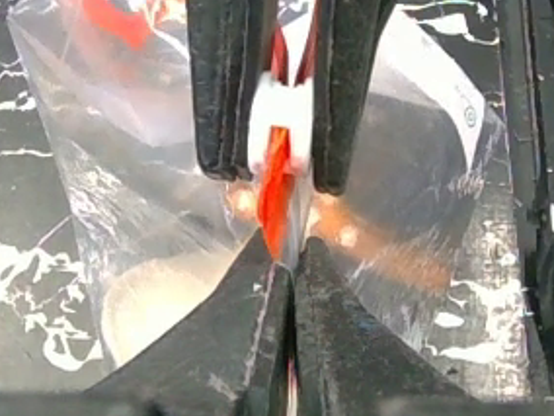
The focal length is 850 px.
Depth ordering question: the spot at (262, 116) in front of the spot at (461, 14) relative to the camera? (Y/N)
Y
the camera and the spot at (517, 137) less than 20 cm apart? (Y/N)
N
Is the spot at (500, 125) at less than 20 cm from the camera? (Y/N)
N
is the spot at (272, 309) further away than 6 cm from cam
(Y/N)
Y
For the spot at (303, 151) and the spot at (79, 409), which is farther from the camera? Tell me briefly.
The spot at (303, 151).
